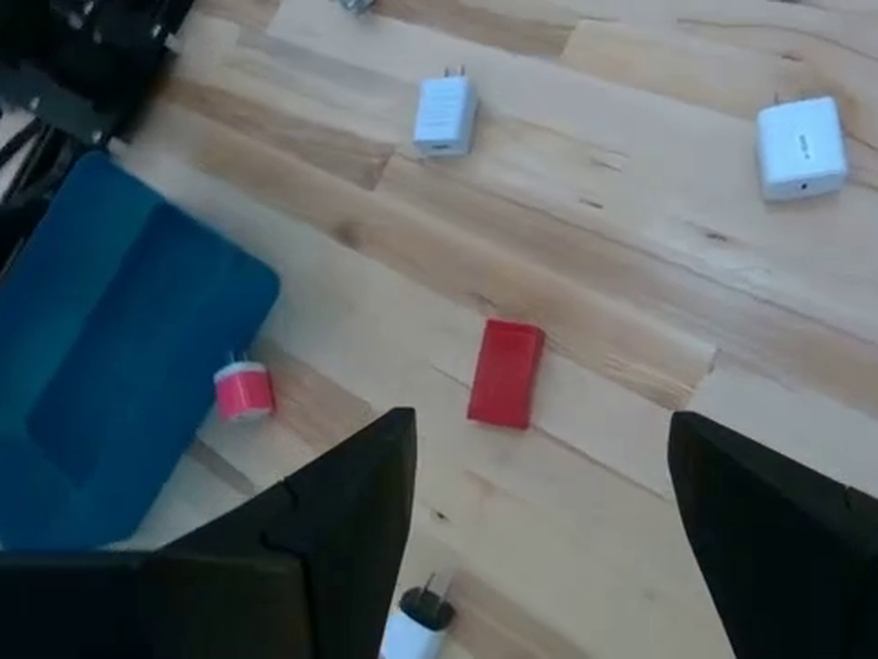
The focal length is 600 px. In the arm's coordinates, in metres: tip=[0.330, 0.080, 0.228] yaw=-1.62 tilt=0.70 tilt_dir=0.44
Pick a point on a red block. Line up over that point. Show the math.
Red block: pixel (511, 346)
Going straight down, the gripper lands at: (668, 464)
Gap right in the image ≈ -0.084 m
Gap up in the image ≈ 0.069 m
Image right, in the arm's axes = (cos(yaw), sin(yaw)) = (cos(-1.62), sin(-1.62)) = (-0.049, -0.999)
Image up, in the arm's axes = (-sin(yaw), cos(yaw)) = (0.999, -0.049)
Move = gap right * image right + gap up * image up = -0.084 * (-0.049, -0.999) + 0.069 * (0.999, -0.049) = (0.073, 0.081) m
Goal = tip + move = (0.330, 0.080) + (0.073, 0.081) = (0.403, 0.161) m
Length of the move = sqrt(0.073^2 + 0.081^2) = 0.109 m
Already lined up (within 0.02 m)? 0.109 >= 0.02, so no
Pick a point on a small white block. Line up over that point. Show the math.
Small white block: pixel (800, 127)
Going straight down, the gripper lands at: (668, 464)
Gap right in the image ≈ 0.083 m
Gap up in the image ≈ 0.174 m
Image right, in the arm's axes = (cos(yaw), sin(yaw)) = (cos(-1.62), sin(-1.62)) = (-0.049, -0.999)
Image up, in the arm's axes = (-sin(yaw), cos(yaw)) = (0.999, -0.049)
Move = gap right * image right + gap up * image up = 0.083 * (-0.049, -0.999) + 0.174 * (0.999, -0.049) = (0.170, -0.091) m
Goal = tip + move = (0.330, 0.080) + (0.170, -0.091) = (0.500, -0.011) m
Length of the move = sqrt(0.170^2 + (-0.091)^2) = 0.193 m
Already lined up (within 0.02 m)? 0.193 >= 0.02, so no
